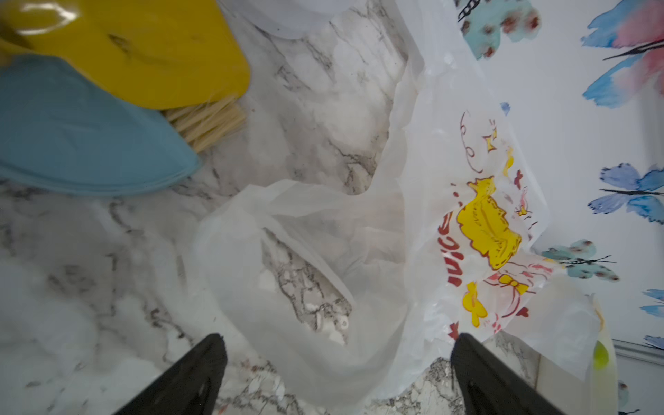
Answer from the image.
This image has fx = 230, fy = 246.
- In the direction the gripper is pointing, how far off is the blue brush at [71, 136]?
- The blue brush at [71, 136]: 1.8 in.
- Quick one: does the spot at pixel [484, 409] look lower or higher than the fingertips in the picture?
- The spot at pixel [484, 409] is lower in the picture.
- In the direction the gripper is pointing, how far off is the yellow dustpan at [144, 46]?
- The yellow dustpan at [144, 46]: 2.9 in.
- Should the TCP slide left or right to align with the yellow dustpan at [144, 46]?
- The yellow dustpan at [144, 46]? left.
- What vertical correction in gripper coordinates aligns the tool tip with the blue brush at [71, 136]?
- It's 2.7 in up.
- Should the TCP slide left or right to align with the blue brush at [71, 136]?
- The blue brush at [71, 136]? left.
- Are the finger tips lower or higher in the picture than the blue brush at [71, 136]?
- The finger tips are lower in the picture.
